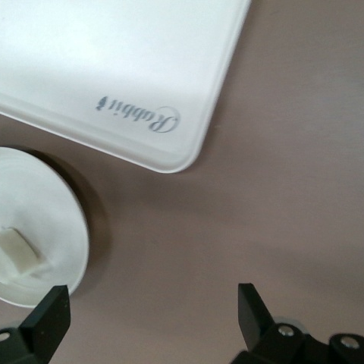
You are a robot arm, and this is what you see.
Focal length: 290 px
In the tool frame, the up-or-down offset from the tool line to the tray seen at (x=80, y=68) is sixteen centimetres up.
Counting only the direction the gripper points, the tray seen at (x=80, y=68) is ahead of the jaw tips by sixteen centimetres.
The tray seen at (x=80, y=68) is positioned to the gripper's left.
